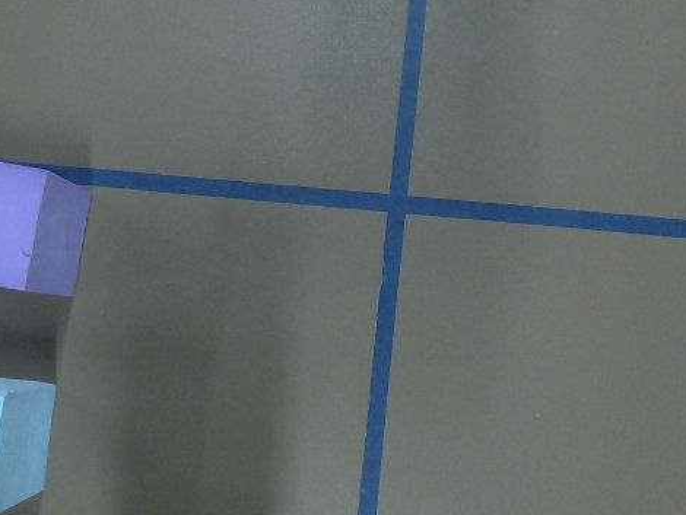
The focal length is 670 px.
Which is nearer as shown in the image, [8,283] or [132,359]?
[8,283]

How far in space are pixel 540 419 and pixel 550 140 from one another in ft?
0.50

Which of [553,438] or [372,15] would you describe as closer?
[553,438]

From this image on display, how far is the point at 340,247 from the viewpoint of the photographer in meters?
0.38

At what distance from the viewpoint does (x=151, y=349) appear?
0.37 metres

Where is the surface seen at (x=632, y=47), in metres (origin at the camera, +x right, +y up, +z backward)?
(0.160, 0.116, -0.391)

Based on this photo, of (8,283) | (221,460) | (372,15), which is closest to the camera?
(8,283)

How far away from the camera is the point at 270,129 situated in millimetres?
384

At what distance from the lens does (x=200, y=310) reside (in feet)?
1.22

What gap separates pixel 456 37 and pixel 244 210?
6.07 inches

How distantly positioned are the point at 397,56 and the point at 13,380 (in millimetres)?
281

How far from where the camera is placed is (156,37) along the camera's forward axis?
1.278 ft

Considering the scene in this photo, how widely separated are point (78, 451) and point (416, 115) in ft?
0.88

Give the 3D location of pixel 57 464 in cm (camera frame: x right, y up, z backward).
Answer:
(-16.0, -11.6, -36.3)

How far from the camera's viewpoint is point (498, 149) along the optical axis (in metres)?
0.38

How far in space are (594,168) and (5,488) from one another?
1.153ft

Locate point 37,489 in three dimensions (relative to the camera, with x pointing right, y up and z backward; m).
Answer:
(-0.167, -0.127, -0.353)

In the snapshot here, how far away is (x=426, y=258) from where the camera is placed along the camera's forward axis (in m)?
0.38

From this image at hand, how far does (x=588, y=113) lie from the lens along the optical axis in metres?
0.39

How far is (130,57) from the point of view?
1.274 ft

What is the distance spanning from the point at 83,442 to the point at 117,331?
65 mm

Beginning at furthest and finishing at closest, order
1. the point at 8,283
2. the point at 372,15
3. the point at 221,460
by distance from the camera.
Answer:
1. the point at 372,15
2. the point at 221,460
3. the point at 8,283
